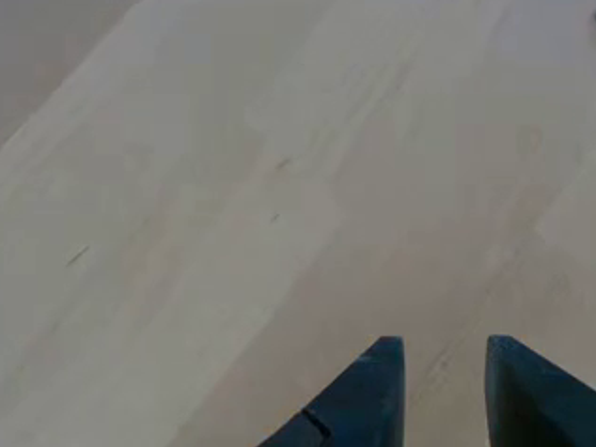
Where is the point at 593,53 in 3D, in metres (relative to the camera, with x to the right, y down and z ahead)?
(0.096, -0.056, 0.192)

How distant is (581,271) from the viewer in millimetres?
179

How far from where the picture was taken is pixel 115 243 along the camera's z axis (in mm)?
185

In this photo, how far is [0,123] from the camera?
0.192 meters

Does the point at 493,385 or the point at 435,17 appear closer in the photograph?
the point at 493,385

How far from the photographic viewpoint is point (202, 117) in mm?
191

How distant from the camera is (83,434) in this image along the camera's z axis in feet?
0.578

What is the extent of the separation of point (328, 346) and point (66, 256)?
0.080 metres

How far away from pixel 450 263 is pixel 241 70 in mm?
87

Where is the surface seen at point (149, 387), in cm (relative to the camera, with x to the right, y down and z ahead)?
(-4.2, 4.7, 17.8)

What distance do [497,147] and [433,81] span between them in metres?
0.029

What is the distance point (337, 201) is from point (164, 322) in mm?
62

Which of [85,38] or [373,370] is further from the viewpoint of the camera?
[85,38]

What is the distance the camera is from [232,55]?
0.637 feet

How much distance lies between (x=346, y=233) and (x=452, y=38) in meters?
0.072

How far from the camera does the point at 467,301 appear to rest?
7.05 inches

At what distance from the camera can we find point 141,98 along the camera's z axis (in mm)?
193

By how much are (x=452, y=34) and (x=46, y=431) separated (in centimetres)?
17.0

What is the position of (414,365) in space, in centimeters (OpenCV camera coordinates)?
(3.5, 4.2, 17.6)

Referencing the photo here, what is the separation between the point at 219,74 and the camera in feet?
0.634

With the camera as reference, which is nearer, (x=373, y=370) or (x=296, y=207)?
(x=373, y=370)
